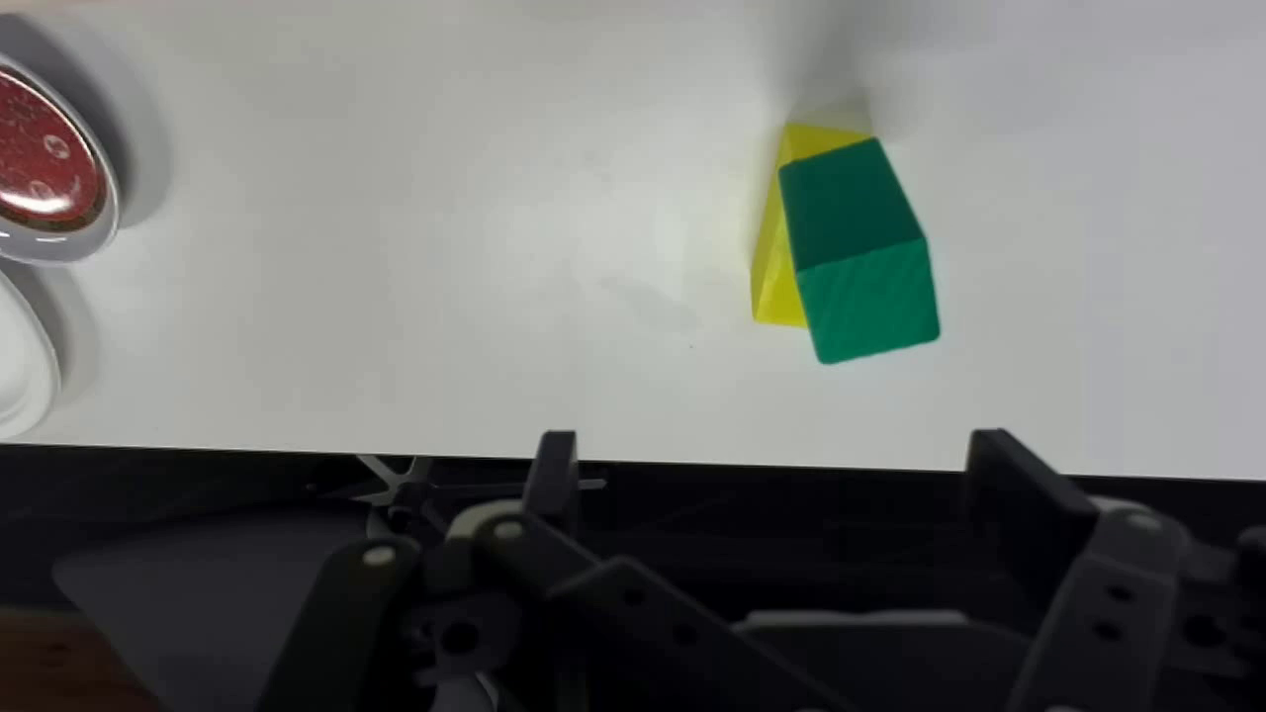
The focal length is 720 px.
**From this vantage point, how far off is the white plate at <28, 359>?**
The depth of the white plate at <28, 359> is 0.321 m.

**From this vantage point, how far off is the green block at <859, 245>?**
The depth of the green block at <859, 245> is 0.166 m.

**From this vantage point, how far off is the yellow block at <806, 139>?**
The depth of the yellow block at <806, 139> is 0.226 m.

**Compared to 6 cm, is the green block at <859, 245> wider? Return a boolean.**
False

